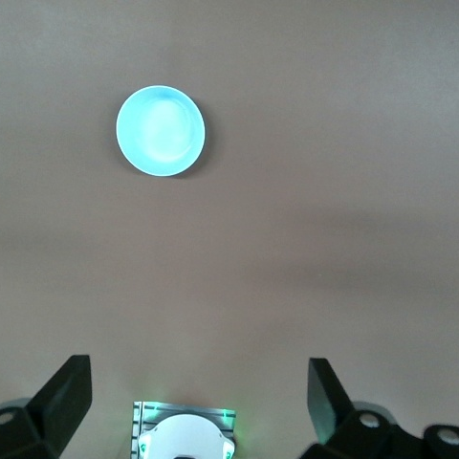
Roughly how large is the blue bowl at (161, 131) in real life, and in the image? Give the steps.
Real size ≈ 12.3 cm
Edge pixels: (160, 85), (160, 176)
Size in pixels = 176 − 85 = 91 px
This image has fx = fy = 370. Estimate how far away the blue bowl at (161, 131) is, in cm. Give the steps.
Distance = focal length × real size ÷ size in pixels = 370 × 12.3 ÷ 91 = 50.0 cm
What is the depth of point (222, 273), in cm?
61.2
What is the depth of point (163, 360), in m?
0.664
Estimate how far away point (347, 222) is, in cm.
58.8
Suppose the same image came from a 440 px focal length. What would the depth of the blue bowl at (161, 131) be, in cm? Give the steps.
Distance = focal length × real size ÷ size in pixels = 440 × 12.3 ÷ 91 = 59.5 cm
